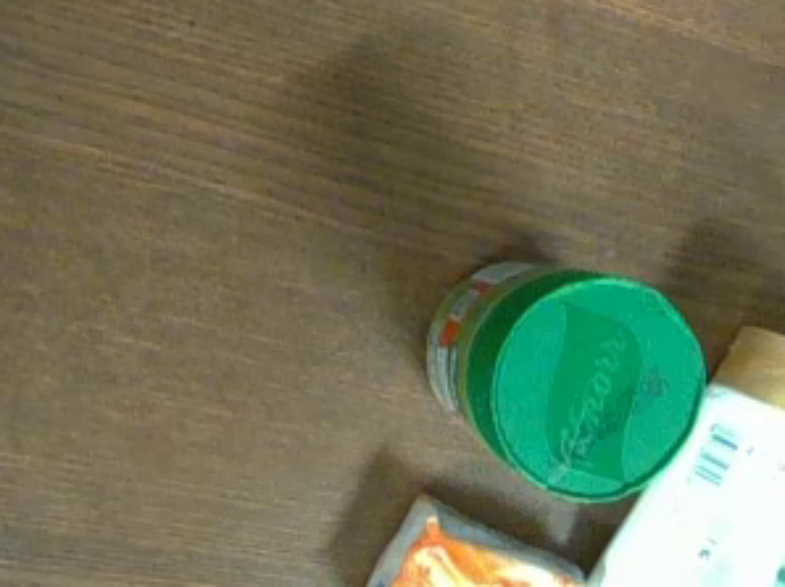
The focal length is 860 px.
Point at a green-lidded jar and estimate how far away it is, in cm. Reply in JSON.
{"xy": [562, 348], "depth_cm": 24.1}
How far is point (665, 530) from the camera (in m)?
0.31
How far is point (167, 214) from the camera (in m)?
0.30
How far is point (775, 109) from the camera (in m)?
0.34
